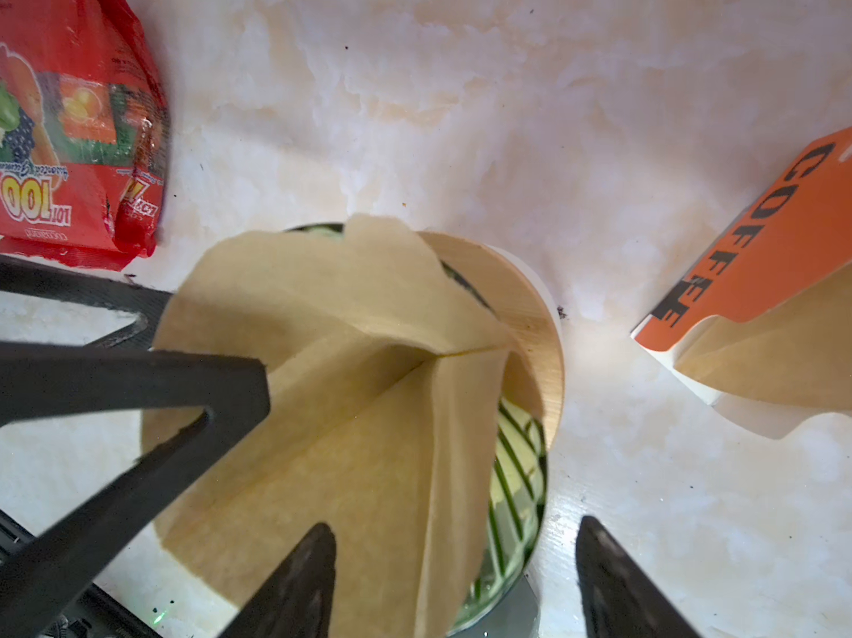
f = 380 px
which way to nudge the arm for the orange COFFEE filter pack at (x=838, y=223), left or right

right

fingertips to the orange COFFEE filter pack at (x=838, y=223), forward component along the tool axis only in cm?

4.9

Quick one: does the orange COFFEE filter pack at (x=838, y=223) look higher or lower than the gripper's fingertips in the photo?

higher

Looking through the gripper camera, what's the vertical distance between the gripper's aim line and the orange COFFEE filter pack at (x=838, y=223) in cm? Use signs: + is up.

6.2

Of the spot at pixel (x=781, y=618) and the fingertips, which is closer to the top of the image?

the fingertips

